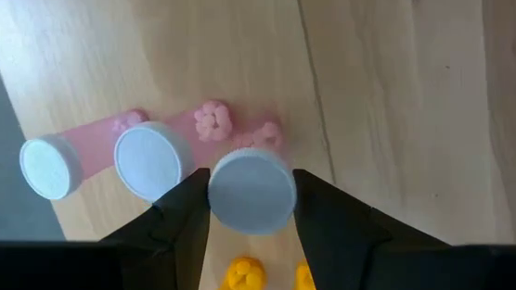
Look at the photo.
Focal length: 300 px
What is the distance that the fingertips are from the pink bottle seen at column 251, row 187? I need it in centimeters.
2.2 cm
